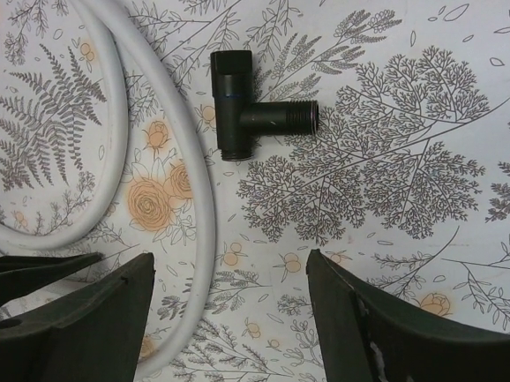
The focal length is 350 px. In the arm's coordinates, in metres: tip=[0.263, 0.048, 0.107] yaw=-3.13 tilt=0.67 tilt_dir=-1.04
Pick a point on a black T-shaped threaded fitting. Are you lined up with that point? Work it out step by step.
Black T-shaped threaded fitting: pixel (251, 115)
Going straight down, the gripper lands at: (284, 205)
Error right in the picture ≈ -0.016 m
Error up in the picture ≈ 0.059 m
Picture right, in the arm's axes = (cos(yaw), sin(yaw)) = (cos(-3.13), sin(-3.13)) = (-1.000, -0.012)
Picture up, in the arm's axes = (-sin(yaw), cos(yaw)) = (0.012, -1.000)
Move = error right × picture right + error up × picture up = -0.016 × (-1.000, -0.012) + 0.059 × (0.012, -1.000) = (0.017, -0.059) m
New position = tip + move = (0.263, 0.048) + (0.017, -0.059) = (0.280, -0.011) m
Distance to move = √(0.017² + (-0.059)²) = 0.061 m
Lined up (within 0.02 m)? 0.061 ≥ 0.02, so no
